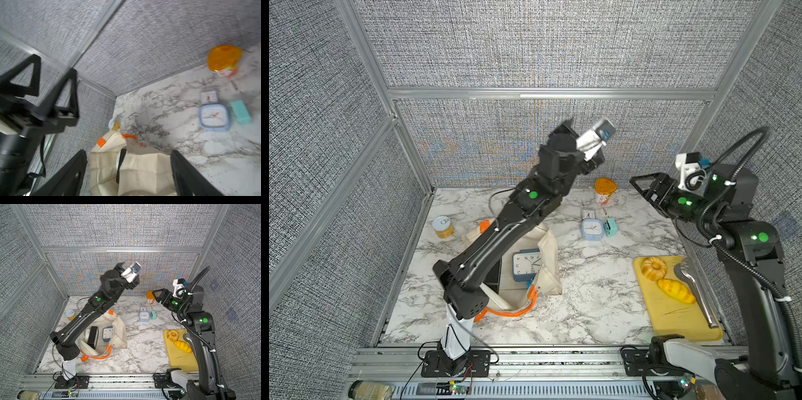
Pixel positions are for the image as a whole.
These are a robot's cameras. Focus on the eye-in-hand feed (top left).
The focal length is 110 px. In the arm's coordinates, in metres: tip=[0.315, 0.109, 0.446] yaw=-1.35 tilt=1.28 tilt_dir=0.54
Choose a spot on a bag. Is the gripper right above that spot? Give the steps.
Bag: pixel (137, 169)
Spot straight below the gripper: (233, 182)
Offset right in the image ≈ -0.224 m
Offset up in the image ≈ 0.032 m
Image right, in the arm's axes = (cos(yaw), sin(yaw)) = (cos(-1.35), sin(-1.35)) = (0.219, -0.976)
Image up, in the arm's axes = (-sin(yaw), cos(yaw)) = (0.976, 0.219)
Move = offset right × image right + offset up × image up = -0.224 × (0.219, -0.976) + 0.032 × (0.976, 0.219) = (-0.018, 0.226) m
Goal = tip + move = (0.315, 0.109) + (-0.018, 0.226) = (0.297, 0.335) m
Distance to move = √((-0.018)² + 0.226²) = 0.227 m
Lined up (within 0.02 m)? 0.227 ≥ 0.02, so no
